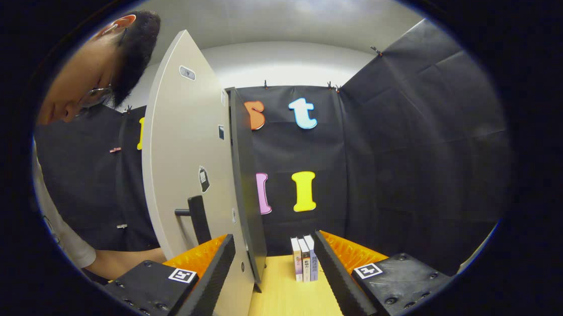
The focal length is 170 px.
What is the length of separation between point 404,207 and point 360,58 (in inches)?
75.06

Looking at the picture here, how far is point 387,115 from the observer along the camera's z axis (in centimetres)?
64.6

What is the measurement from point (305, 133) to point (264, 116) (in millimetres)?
301

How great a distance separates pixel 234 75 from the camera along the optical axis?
115.2cm

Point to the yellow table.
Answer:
(285, 299)

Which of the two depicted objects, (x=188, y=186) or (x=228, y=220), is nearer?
(x=188, y=186)

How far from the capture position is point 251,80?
1161mm

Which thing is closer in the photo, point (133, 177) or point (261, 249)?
point (261, 249)

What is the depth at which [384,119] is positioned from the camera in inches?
26.54

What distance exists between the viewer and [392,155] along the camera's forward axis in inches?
25.28

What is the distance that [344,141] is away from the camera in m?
1.077

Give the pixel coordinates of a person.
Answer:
(93,83)

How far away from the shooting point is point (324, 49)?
1.368m

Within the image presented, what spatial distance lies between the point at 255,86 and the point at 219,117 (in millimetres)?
901

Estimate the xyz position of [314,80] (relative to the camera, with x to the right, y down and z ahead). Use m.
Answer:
(0.285, -0.740, 1.192)

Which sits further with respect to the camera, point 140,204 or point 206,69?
point 140,204

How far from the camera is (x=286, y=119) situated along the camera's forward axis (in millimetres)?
1047

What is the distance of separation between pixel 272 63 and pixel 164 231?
1.532 meters

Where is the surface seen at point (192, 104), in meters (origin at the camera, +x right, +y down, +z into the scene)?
(-0.146, -0.103, 0.225)

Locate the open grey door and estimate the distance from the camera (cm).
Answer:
[184,169], 18.8 cm
